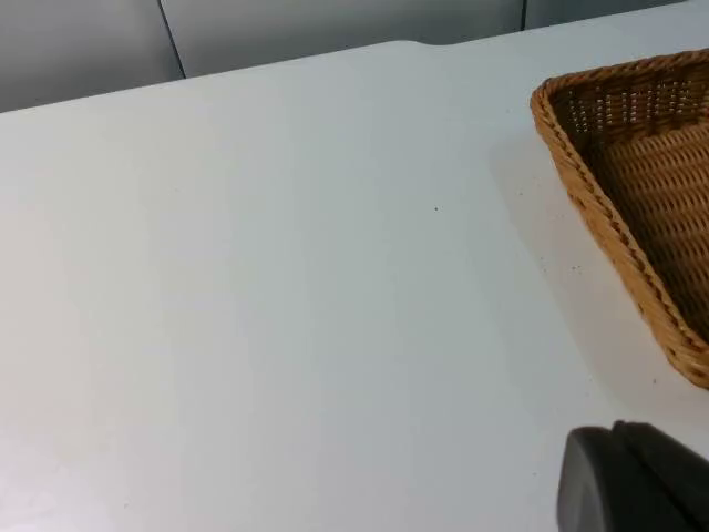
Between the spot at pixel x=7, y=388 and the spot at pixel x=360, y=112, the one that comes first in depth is the spot at pixel x=7, y=388.
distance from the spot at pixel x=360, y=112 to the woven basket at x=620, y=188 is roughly 26.1 cm
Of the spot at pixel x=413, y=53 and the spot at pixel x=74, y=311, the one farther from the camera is the spot at pixel x=413, y=53.
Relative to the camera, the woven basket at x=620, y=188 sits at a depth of 54.9 cm.
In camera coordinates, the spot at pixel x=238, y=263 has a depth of 55.7 cm.
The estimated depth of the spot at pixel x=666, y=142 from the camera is 57.6 cm.
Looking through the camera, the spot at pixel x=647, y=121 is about 56.7 cm away.
